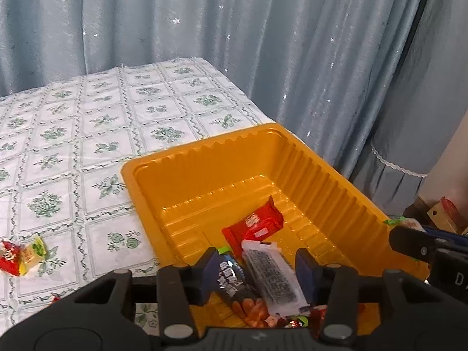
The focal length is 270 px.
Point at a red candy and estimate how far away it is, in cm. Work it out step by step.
Position in the image: (266, 219)
Edge pixels: (247, 216), (262, 239)
Apparent size = √((262 − 247)² + (239 − 216)²) = 27 px
Actual size ≈ 3.0 cm
Depth = focal length × actual size / apparent size = 270 × 3.0 / 27 = 30.0 cm
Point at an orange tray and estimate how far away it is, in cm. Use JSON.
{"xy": [187, 191], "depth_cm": 32.4}
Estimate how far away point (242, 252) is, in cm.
27.3
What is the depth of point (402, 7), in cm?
87.3
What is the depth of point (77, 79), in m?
0.543
